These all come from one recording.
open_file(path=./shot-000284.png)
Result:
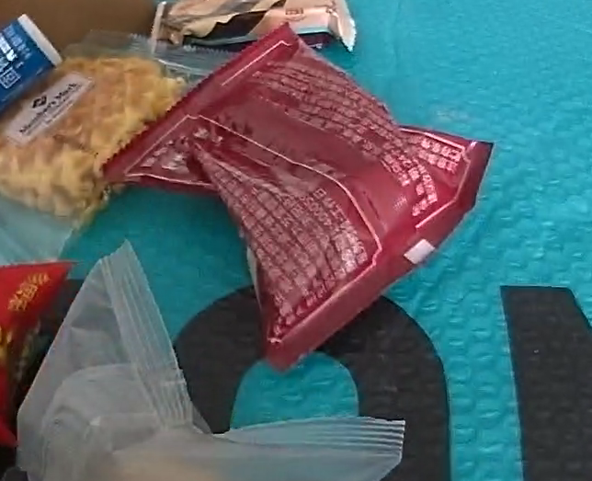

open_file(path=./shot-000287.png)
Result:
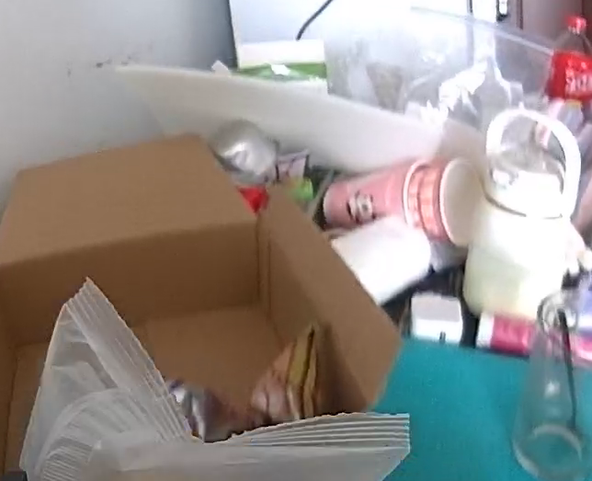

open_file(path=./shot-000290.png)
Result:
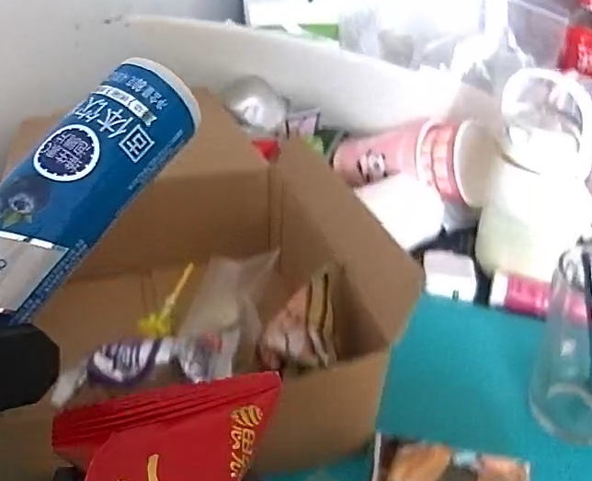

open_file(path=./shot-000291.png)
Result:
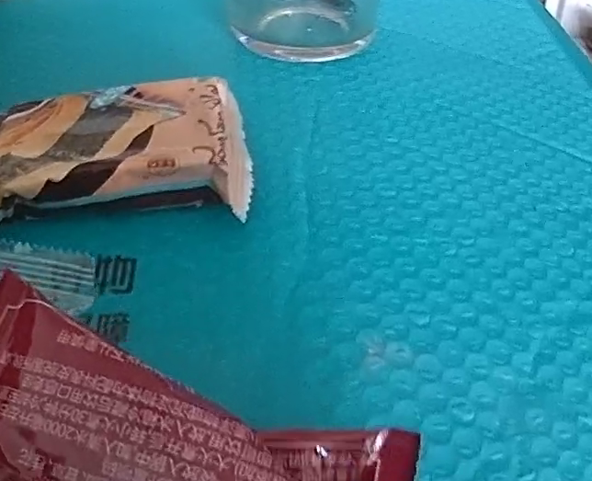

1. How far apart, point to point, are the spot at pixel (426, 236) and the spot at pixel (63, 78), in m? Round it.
0.18 metres
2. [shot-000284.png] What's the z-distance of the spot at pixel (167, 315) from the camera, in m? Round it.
0.17 metres
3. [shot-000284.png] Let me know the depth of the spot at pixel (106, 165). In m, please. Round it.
0.19 metres
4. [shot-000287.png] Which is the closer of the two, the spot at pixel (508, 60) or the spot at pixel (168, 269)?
the spot at pixel (168, 269)
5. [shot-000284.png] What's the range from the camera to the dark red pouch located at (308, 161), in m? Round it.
0.17 metres
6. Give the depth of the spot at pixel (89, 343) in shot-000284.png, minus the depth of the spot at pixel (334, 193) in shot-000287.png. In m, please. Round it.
-0.55 metres
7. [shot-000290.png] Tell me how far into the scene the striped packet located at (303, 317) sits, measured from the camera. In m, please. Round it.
0.32 metres
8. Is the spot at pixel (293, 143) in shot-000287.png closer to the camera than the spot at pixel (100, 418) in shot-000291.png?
nope
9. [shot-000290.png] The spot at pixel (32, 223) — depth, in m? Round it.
0.11 metres
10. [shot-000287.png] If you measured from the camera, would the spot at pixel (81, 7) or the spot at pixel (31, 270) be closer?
the spot at pixel (31, 270)
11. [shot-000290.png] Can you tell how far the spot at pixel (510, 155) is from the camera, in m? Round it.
0.46 metres
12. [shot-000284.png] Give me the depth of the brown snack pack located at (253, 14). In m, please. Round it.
0.25 metres
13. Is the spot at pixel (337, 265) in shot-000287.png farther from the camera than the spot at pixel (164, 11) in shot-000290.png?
nope
